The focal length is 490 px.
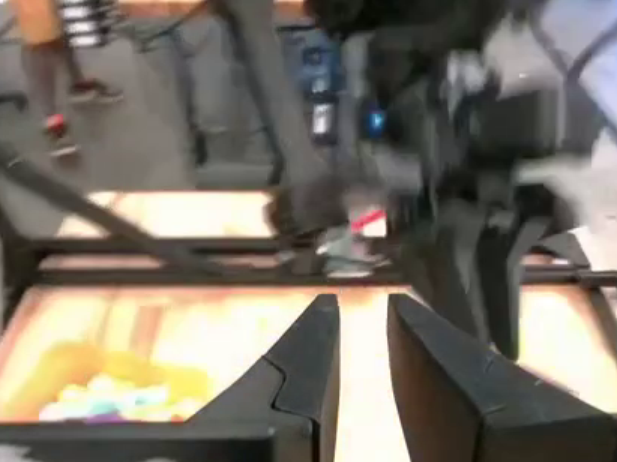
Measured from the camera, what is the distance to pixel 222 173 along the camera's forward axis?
5.930ft

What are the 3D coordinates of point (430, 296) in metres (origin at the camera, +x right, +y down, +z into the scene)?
(0.064, 0.034, 0.257)

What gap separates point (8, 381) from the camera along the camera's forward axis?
548 millimetres

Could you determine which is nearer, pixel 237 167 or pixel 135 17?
pixel 135 17

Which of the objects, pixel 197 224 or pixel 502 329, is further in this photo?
pixel 197 224

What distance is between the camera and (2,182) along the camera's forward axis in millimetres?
537

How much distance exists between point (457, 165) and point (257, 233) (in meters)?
0.477

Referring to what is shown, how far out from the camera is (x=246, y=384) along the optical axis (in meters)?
0.067

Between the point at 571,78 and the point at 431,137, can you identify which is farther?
the point at 571,78

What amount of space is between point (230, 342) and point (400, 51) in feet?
1.343

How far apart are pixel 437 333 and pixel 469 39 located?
21.2cm

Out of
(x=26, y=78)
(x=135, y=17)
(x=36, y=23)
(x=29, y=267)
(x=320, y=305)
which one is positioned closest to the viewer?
(x=320, y=305)

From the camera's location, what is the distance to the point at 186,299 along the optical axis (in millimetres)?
628

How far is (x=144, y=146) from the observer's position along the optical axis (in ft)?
7.461

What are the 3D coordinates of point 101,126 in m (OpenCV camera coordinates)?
(-1.003, -0.506, 2.396)

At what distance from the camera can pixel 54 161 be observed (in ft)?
7.243

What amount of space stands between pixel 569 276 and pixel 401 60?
46.8cm

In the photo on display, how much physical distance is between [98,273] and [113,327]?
0.084 meters

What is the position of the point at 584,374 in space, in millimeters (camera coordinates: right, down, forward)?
(313, 162, 538)

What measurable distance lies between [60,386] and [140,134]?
78.98 inches

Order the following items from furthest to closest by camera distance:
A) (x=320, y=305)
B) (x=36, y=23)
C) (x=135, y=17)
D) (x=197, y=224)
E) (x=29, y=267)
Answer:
(x=36, y=23) > (x=135, y=17) > (x=197, y=224) > (x=29, y=267) > (x=320, y=305)

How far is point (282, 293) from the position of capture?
63.1 centimetres

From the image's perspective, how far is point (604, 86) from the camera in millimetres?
2761
